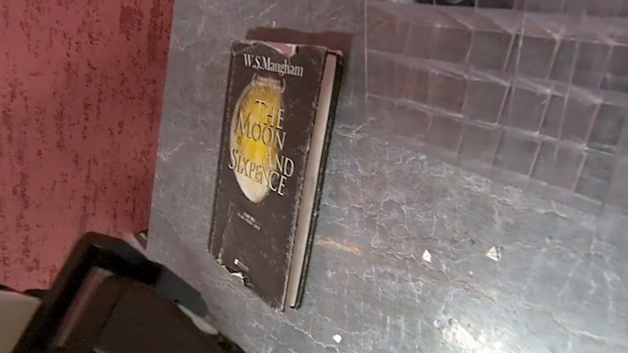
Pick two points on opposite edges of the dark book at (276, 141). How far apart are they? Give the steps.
Real size ≈ 21.6 cm
Edges: (258, 295), (288, 44)
Size in the image = sqrt((288 - 258)^2 + (295 - 44)^2) = 253 px
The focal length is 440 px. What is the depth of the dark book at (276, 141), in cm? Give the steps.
Distance from the camera = focal length * real size / size in the image = 440 * 21.6 / 253 = 37.6 cm
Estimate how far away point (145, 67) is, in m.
0.641
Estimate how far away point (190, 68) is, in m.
0.548
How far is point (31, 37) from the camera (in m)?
0.539
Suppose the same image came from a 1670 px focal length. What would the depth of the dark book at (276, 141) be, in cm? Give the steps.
Distance from the camera = focal length * real size / size in the image = 1670 * 21.6 / 253 = 142.6 cm
